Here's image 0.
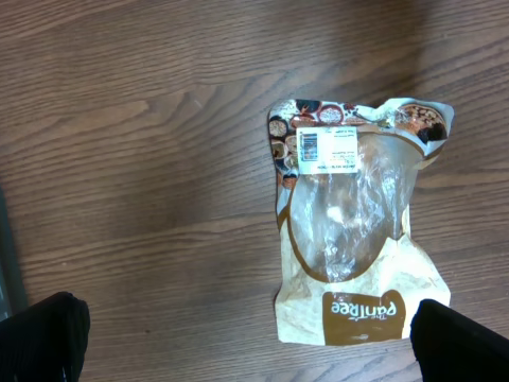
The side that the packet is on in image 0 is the right.
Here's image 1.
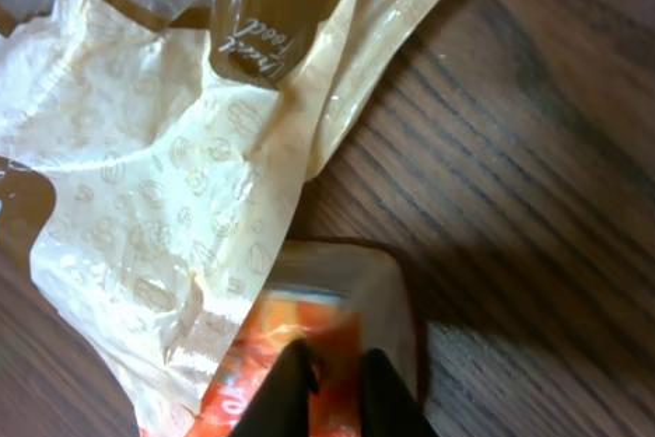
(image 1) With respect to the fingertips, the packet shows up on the left side of the frame.
